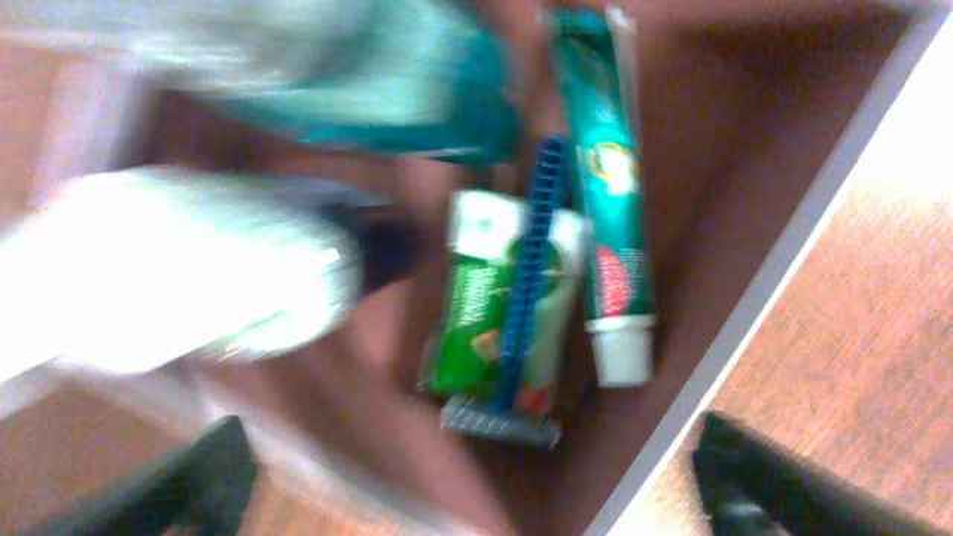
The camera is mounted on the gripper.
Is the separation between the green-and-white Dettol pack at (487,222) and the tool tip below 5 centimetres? no
